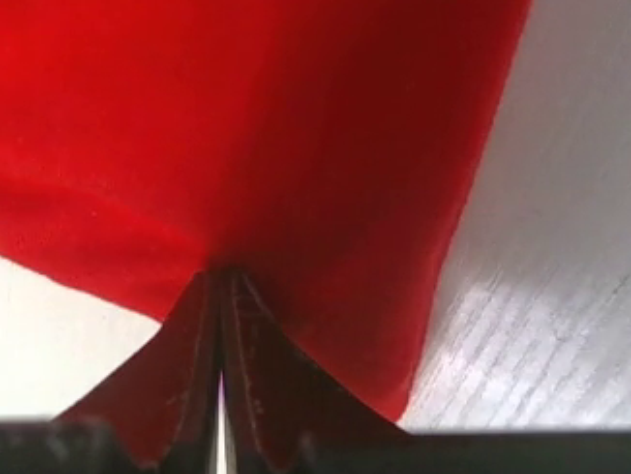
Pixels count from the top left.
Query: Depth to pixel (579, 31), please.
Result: 4 in
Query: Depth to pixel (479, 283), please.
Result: 5 in
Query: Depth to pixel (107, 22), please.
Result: 5 in
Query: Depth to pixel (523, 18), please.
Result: 4 in
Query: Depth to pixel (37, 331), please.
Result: 9 in
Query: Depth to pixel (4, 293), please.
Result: 8 in
